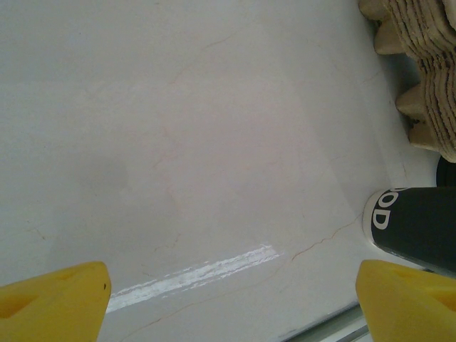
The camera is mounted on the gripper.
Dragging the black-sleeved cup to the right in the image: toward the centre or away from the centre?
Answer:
Away from the centre
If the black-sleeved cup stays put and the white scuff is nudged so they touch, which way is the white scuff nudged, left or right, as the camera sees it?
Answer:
Right
